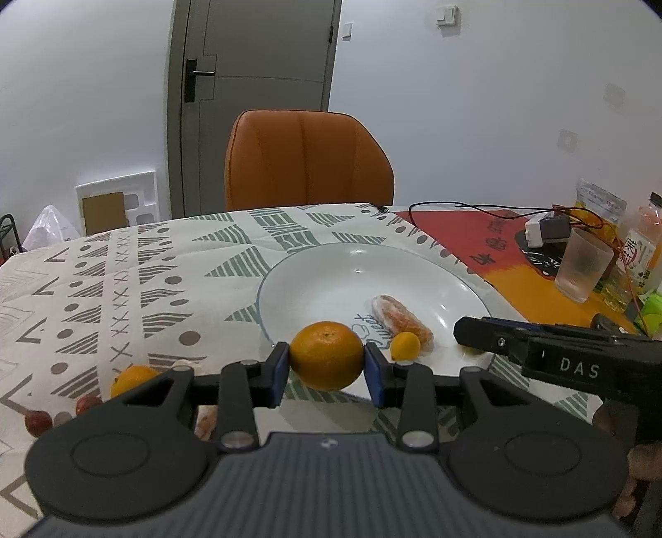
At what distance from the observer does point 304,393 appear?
0.679 ft

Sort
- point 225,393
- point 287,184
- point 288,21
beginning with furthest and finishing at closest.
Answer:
point 288,21
point 287,184
point 225,393

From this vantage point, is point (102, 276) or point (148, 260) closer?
point (102, 276)

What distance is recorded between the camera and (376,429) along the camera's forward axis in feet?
0.62

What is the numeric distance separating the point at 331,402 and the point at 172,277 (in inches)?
8.50

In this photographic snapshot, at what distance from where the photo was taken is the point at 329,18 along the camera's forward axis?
1.26 meters

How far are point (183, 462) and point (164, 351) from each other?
200 millimetres

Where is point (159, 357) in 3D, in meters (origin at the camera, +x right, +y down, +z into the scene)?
(-0.134, 0.064, 0.212)

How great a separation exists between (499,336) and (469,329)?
2.5cm

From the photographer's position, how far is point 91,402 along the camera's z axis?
0.15 m

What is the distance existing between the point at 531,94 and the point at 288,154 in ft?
2.35

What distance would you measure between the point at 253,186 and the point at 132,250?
345 millimetres

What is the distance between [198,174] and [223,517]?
1.67 meters

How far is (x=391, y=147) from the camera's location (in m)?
1.22

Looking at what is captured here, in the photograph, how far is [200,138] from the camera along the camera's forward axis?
53.64 inches

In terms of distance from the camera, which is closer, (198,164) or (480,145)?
(480,145)

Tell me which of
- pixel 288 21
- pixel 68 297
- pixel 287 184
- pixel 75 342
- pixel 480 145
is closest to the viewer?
pixel 75 342

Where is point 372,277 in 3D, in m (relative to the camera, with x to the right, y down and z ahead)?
(0.046, 0.001, 0.322)

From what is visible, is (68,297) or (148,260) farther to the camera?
(148,260)

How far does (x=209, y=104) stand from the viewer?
1.29 meters

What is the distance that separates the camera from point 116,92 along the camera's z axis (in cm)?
101.7

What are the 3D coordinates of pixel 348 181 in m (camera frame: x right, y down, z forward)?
(0.054, -0.259, 0.812)

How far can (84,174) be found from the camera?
1.13 metres
